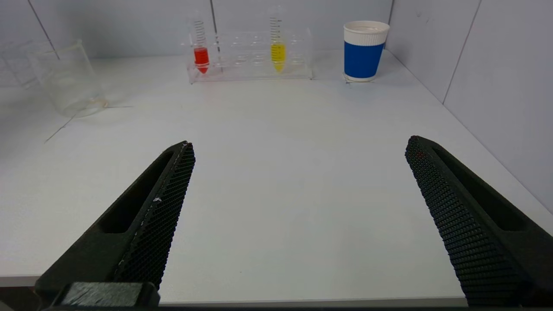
> i need the depth for the surface at x=190, y=84
A) 1335 millimeters
B) 849 millimeters
C) 540 millimeters
D) 2100 millimeters
C) 540 millimeters
> Let me know whether the surface at x=195, y=103 is farther from the camera than 900 millimeters.
A) No
B) Yes
A) No
> Can you measure the surface at x=539, y=47 to the surface at x=94, y=93?
A) 838 millimeters
B) 1188 millimeters
C) 591 millimeters
C) 591 millimeters
> Which would the camera see as farther away: the surface at x=539, y=47 or the surface at x=90, y=99?
A) the surface at x=539, y=47
B) the surface at x=90, y=99
B) the surface at x=90, y=99
> camera to the surface at x=94, y=93 distance pls
A) 461 millimeters
B) 929 millimeters
A) 461 millimeters
